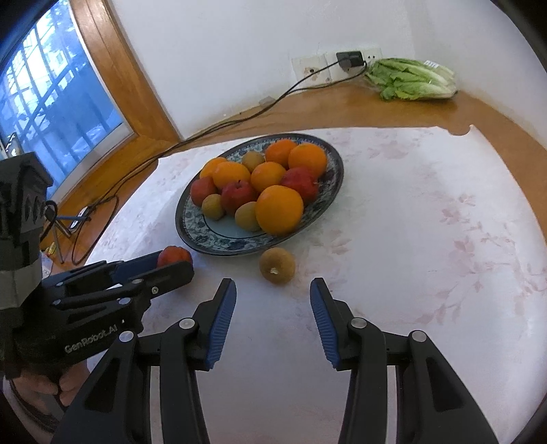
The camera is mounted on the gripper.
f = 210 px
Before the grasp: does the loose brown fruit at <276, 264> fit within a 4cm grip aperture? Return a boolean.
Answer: true
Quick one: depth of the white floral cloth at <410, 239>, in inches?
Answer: 5.1in
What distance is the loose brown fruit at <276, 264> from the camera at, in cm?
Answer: 13.4cm
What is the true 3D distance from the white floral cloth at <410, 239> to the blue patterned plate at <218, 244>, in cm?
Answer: 15.2cm
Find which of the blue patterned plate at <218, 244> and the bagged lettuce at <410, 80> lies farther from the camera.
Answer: the bagged lettuce
